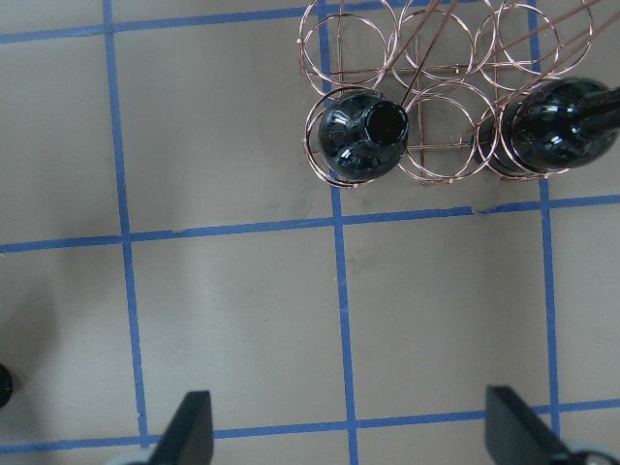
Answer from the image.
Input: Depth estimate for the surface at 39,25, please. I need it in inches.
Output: 20.1 in
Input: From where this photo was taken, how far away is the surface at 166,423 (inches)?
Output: 20.9 in
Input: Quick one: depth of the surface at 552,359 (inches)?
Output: 20.7 in
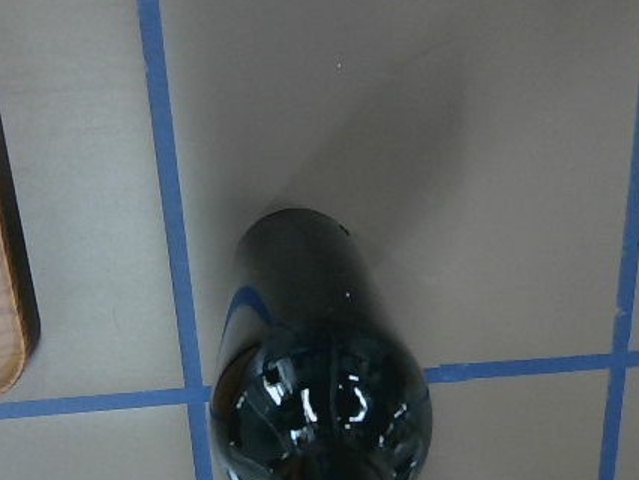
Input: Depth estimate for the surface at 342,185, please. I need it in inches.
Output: 14.1 in
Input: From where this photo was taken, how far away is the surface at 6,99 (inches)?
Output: 13.0 in
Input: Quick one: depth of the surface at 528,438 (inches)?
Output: 16.3 in
